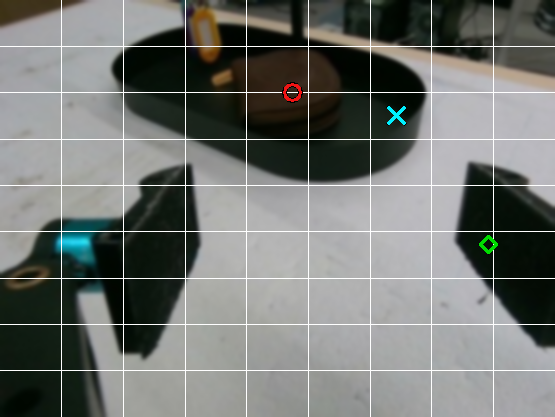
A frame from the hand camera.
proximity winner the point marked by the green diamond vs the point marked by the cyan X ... the point marked by the green diamond
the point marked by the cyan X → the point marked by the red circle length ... 8.9cm
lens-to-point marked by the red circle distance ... 28.9cm
